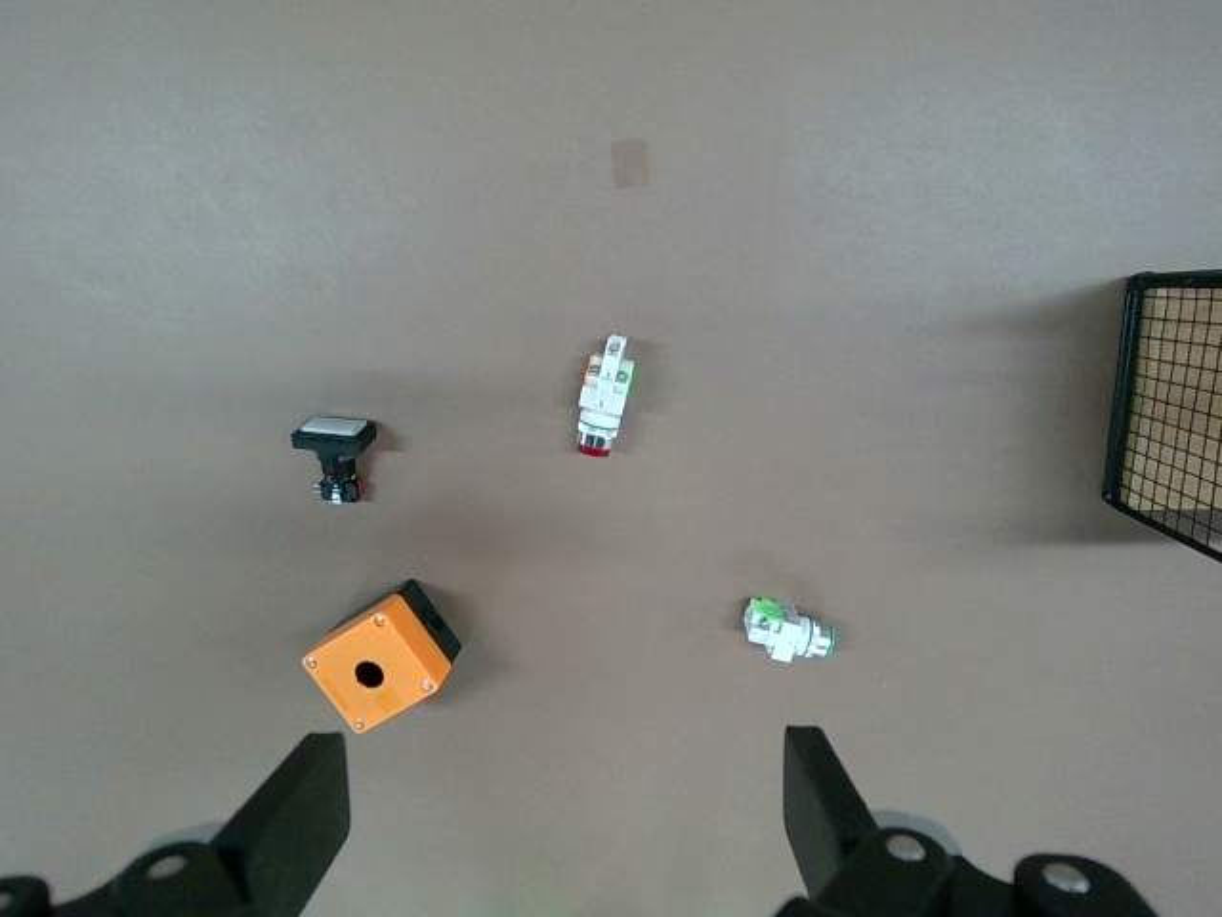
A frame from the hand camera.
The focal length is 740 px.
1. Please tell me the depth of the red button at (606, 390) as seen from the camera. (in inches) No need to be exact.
about 19in
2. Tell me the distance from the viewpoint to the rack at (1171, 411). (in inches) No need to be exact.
about 18in
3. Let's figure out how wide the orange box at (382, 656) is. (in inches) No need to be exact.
about 4in
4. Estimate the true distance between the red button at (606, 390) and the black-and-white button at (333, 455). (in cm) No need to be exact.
about 20cm
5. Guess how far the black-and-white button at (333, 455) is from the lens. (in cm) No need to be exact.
about 52cm
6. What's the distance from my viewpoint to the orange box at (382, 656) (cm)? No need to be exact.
about 52cm
